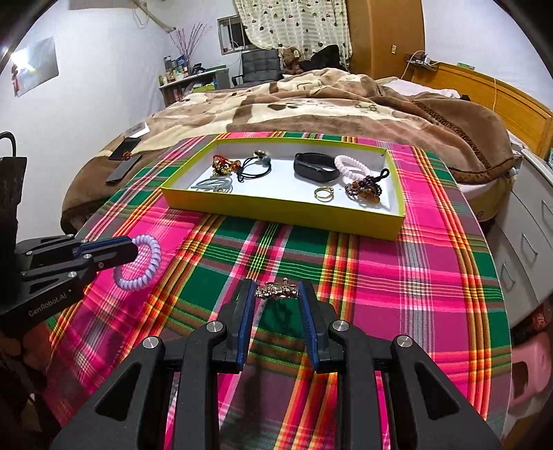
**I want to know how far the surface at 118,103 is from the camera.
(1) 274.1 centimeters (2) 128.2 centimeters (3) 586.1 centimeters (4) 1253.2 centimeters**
2

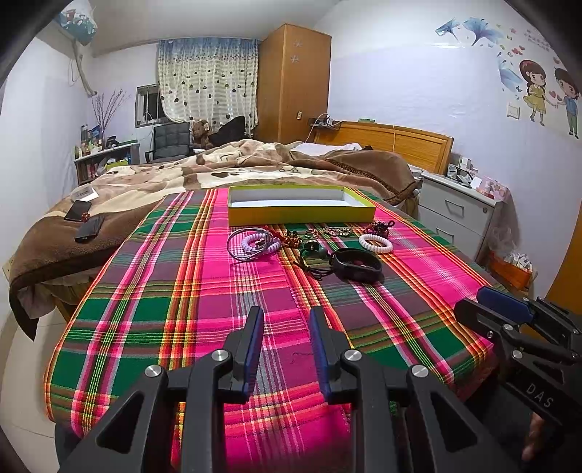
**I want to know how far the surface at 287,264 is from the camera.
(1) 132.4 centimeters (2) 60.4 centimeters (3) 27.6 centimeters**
3

